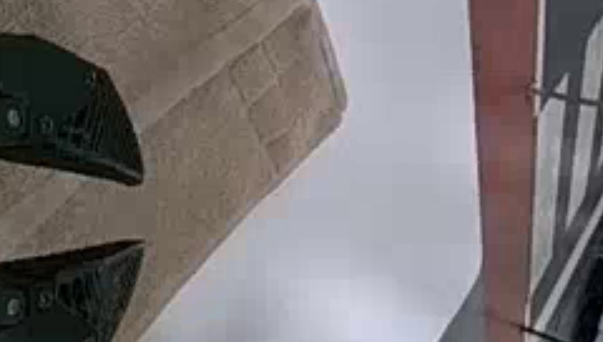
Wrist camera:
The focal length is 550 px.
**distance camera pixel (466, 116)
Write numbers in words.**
sixty-one centimetres

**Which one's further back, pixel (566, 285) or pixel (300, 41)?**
pixel (566, 285)

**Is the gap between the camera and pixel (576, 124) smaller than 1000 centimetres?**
yes

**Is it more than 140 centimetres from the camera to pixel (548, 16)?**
yes

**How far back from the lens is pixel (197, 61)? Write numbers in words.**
twenty-nine centimetres

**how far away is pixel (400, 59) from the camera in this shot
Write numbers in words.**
forty-eight centimetres

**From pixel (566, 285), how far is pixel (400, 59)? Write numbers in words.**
six hundred eighty-nine centimetres

